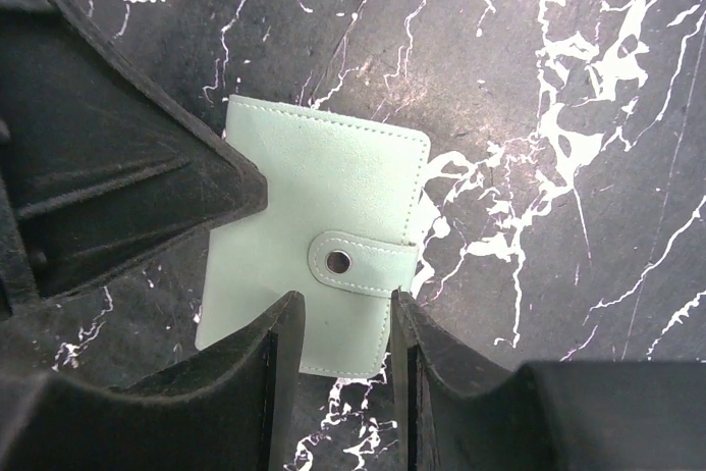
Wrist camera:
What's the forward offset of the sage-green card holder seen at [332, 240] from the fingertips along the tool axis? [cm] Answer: 3.1 cm
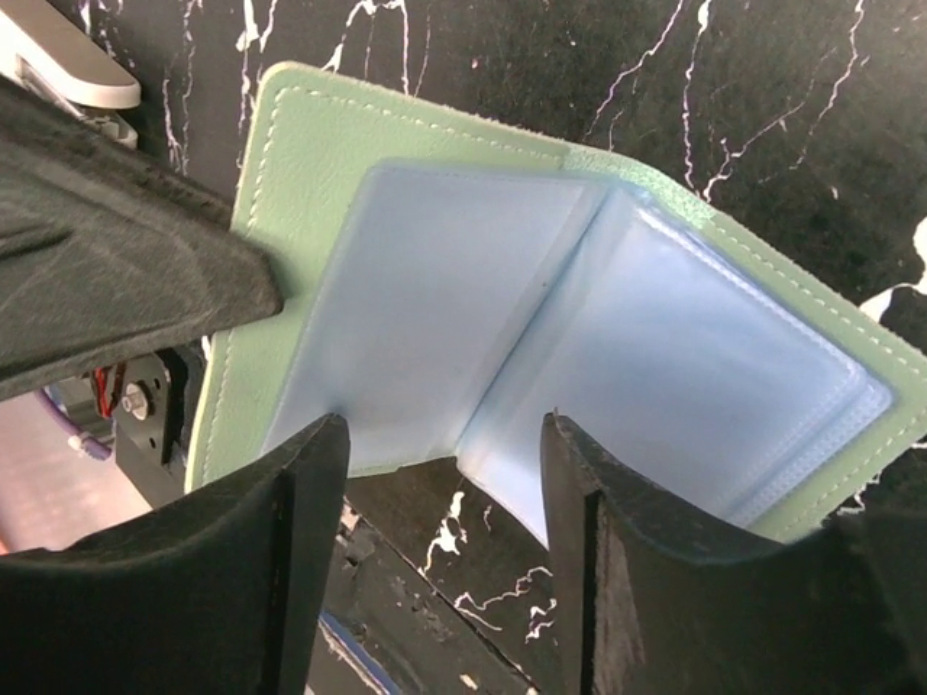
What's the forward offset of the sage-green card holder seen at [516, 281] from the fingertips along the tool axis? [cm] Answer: 1.9 cm
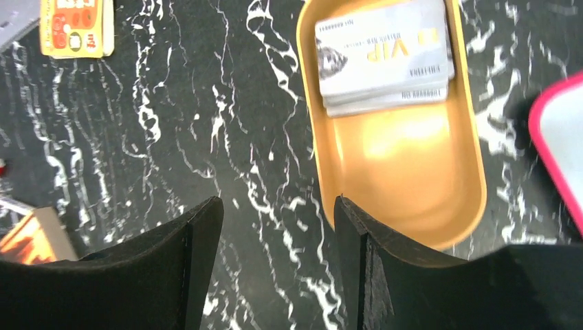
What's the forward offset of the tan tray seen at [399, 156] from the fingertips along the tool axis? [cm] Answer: 7.1 cm
